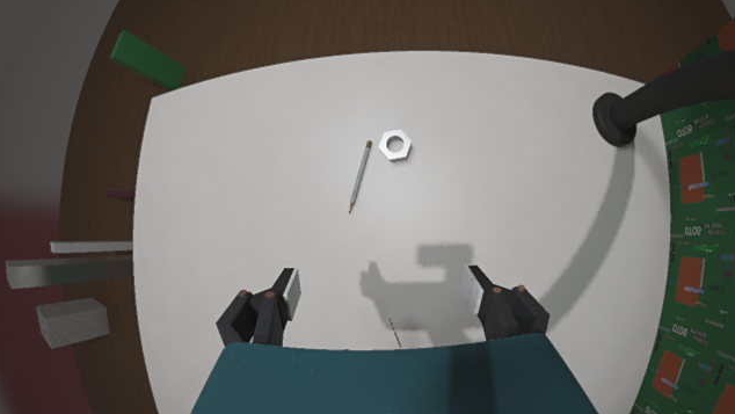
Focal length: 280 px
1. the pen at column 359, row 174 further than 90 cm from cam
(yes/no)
no
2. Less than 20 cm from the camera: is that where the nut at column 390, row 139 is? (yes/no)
no
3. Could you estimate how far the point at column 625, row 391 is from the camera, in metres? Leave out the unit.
0.276
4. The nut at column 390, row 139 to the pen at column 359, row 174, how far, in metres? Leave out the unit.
0.064
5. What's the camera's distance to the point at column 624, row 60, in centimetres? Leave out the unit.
108.5
